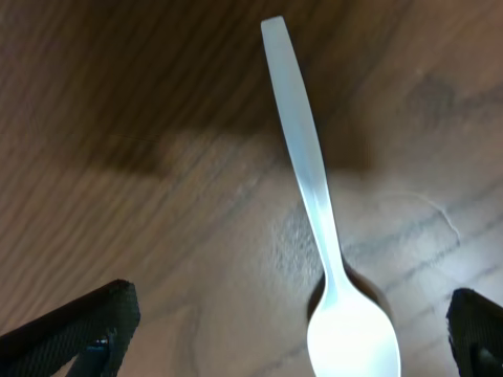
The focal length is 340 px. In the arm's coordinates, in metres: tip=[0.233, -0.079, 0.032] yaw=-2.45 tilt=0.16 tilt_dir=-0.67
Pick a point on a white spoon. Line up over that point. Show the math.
White spoon: pixel (352, 345)
Where the gripper would land: (294, 241)
Offset right in the picture ≈ 0.027 m
Offset up in the picture ≈ -0.051 m
Picture right, in the arm's axes = (cos(yaw), sin(yaw)) = (cos(-2.45), sin(-2.45)) = (-0.770, -0.638)
Picture up, in the arm's axes = (-sin(yaw), cos(yaw)) = (0.638, -0.770)
Move = offset right · picture right + offset up · picture up = 0.027 · (-0.770, -0.638) + (-0.051) · (0.638, -0.770) = (-0.053, 0.022) m
New position = tip + move = (0.233, -0.079) + (-0.053, 0.022) = (0.180, -0.057) m
Length of the move = √((-0.053)² + 0.022²) = 0.057 m
Lined up already (within 0.02 m)? 0.057 ≥ 0.02, so no
